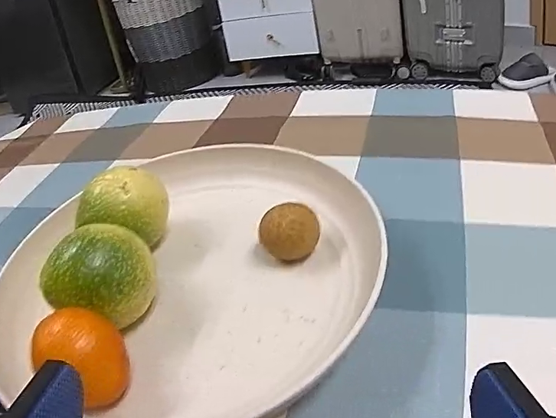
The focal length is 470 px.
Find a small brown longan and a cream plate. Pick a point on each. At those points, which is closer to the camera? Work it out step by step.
Small brown longan: pixel (290, 232), depth: about 24.4 cm
Cream plate: pixel (256, 361), depth: about 21.0 cm
Depths: 21.0 < 24.4
Answer: cream plate
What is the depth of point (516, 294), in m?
0.215
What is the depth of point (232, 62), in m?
2.131
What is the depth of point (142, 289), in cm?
22.3
